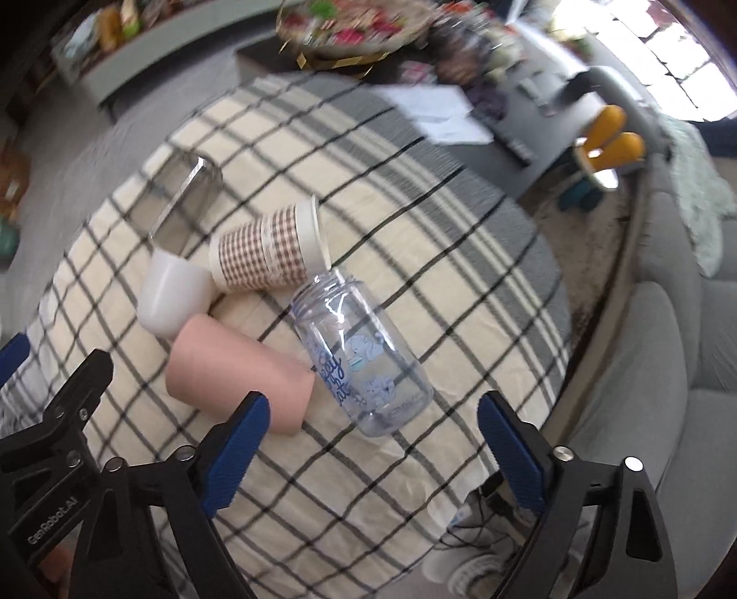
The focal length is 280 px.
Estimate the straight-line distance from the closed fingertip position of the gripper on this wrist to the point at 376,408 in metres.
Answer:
0.064

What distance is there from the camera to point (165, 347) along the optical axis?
0.223 m

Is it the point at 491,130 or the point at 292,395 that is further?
the point at 491,130

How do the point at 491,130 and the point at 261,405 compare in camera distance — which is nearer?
the point at 261,405

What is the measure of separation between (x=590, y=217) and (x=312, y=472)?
1494mm

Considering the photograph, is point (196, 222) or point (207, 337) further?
point (196, 222)

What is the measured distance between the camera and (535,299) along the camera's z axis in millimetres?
293

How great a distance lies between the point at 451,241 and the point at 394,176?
94 mm

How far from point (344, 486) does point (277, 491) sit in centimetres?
6.5

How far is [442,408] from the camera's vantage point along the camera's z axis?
0.858 ft

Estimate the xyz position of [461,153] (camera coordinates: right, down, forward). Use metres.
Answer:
(0.153, -0.280, 0.411)

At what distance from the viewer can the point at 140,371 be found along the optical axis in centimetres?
21.4

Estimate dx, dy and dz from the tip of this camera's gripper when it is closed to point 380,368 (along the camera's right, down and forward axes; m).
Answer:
(0.004, -0.002, 0.059)

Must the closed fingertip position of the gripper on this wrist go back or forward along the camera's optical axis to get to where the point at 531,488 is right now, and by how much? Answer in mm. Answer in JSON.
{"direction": "back", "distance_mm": 69}

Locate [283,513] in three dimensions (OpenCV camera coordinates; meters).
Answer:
(-0.088, 0.194, 0.222)

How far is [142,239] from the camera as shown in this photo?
0.228 meters

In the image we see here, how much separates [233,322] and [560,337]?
0.364m

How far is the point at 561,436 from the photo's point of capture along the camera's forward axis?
0.550 metres

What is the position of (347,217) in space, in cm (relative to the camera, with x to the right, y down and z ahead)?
(-2.5, -9.9, 26.9)

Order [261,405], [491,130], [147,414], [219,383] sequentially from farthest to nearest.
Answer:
[491,130] > [147,414] > [219,383] > [261,405]

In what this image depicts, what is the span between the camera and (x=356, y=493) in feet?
0.778

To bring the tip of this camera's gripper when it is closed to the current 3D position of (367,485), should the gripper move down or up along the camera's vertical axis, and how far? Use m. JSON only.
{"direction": "down", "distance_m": 0.126}

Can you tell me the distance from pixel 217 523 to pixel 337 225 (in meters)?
0.338

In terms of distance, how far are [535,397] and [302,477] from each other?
0.265m

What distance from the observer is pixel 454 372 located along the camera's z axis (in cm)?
26.8

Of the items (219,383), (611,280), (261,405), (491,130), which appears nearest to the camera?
(261,405)

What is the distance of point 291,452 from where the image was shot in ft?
0.766
